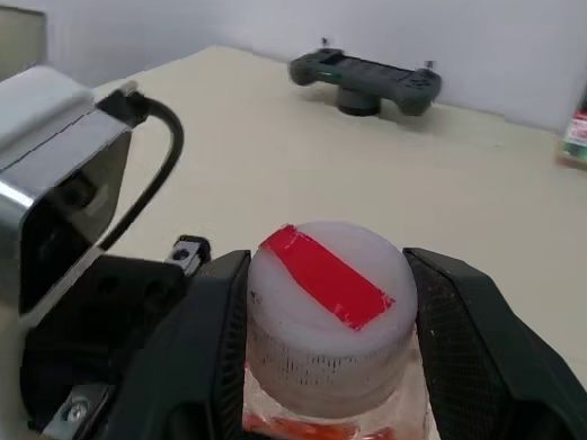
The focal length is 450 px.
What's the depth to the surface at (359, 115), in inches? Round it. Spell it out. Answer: Twenty-five inches.
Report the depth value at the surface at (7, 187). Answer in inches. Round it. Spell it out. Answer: Three inches.
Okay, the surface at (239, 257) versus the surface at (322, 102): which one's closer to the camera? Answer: The surface at (239, 257).
